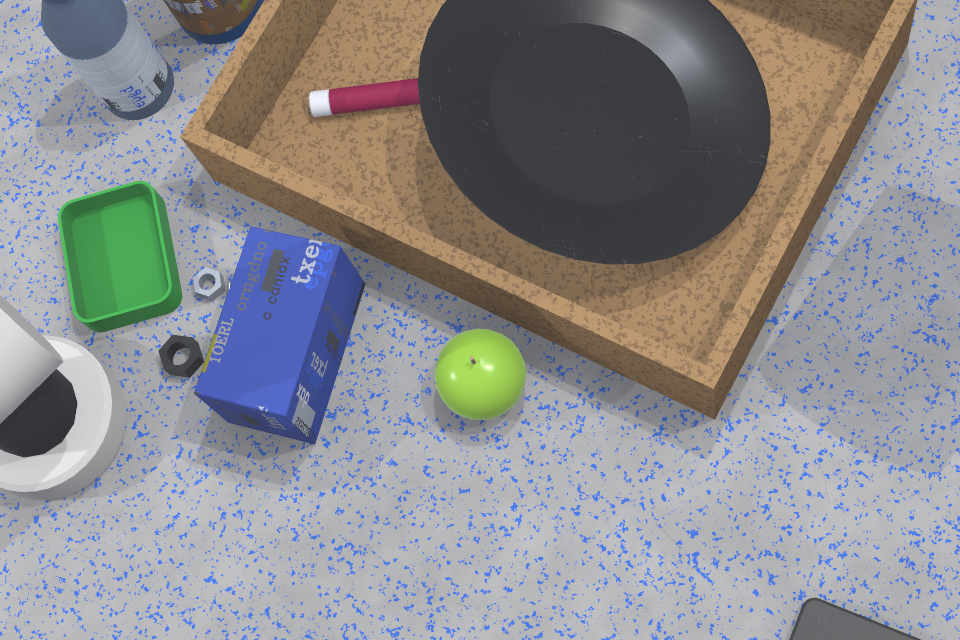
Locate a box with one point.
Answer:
(281,335)

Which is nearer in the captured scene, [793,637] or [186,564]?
[793,637]

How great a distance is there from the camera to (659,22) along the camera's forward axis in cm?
112.6

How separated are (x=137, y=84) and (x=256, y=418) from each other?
268 mm

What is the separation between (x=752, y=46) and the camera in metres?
1.123

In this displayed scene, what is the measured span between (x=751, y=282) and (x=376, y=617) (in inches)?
12.75

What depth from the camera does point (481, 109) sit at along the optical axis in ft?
3.523

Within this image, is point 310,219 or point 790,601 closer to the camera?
point 790,601

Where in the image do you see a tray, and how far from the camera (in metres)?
(119, 257), 1.145 metres

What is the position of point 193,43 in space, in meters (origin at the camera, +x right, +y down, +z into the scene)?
(-0.214, -0.207, 1.195)

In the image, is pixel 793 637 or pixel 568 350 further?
pixel 568 350

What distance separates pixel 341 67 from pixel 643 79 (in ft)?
0.729

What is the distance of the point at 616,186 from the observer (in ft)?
3.525

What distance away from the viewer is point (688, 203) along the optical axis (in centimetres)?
107.2

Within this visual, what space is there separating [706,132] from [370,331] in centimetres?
26.9

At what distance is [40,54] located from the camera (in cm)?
121.2

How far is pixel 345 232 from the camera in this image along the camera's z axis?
109.6cm

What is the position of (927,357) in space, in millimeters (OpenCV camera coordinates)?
(291, 24, 1039)

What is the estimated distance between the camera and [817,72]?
3.640 ft
